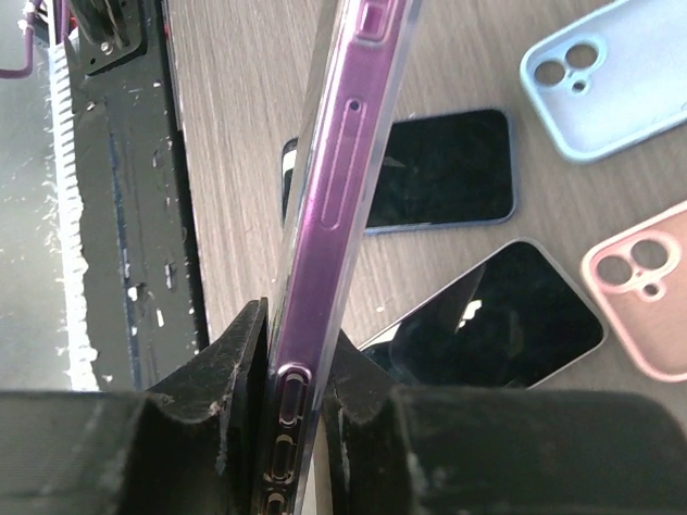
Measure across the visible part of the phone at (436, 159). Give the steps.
Actual span ≈ 6.9 cm
Edges: (433, 117), (442, 226)
Span in pixels = sqrt((442 - 433)^2 + (226 - 117)^2) = 109 px
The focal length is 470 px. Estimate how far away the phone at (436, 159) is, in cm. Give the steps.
Depth = focal length * actual span / span in pixels = 470 * 6.9 / 109 = 29.8 cm
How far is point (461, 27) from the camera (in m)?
0.30
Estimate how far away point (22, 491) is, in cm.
3.0
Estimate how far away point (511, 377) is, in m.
0.26
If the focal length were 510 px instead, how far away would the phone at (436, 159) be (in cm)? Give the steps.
Depth = focal length * actual span / span in pixels = 510 * 6.9 / 109 = 32.3 cm
